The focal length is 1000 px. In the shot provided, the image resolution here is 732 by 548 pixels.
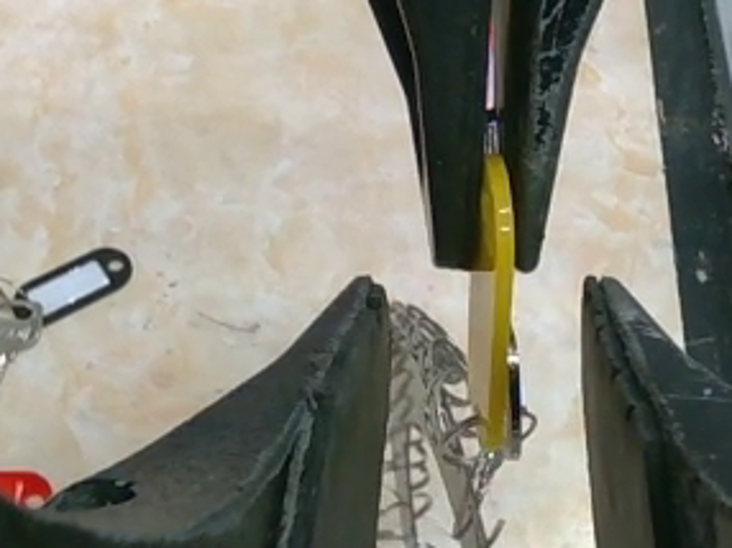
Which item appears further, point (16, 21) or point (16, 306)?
point (16, 21)

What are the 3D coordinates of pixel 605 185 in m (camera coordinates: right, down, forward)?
(0.113, -0.042, 0.462)

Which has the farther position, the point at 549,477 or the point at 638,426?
the point at 549,477

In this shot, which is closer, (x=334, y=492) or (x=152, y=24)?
(x=334, y=492)

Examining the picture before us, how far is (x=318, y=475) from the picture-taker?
8.6 cm

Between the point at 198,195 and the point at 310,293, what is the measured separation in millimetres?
73

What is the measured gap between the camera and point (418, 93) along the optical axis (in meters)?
0.13

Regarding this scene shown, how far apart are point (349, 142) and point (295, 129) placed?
0.03m

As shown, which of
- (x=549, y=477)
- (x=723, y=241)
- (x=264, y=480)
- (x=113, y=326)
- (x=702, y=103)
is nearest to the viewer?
(x=264, y=480)

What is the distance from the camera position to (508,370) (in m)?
0.15

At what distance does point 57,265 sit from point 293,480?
0.37 m

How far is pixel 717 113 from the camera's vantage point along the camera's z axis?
513 millimetres

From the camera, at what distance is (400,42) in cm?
13.7

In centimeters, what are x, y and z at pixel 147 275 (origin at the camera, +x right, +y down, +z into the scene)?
(-9.0, 0.0, 43.2)

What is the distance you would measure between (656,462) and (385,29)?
80 millimetres

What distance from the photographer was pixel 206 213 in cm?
45.1

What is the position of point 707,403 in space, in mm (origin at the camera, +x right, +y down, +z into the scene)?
(33, 13, 95)

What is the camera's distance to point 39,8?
0.52 metres

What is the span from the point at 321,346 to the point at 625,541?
0.138 feet

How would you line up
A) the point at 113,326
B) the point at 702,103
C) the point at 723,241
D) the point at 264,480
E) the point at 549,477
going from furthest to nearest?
the point at 702,103 > the point at 723,241 > the point at 113,326 > the point at 549,477 > the point at 264,480

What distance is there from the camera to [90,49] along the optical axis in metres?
0.51

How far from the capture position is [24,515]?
4.2 cm

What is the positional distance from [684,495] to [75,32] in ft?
1.62
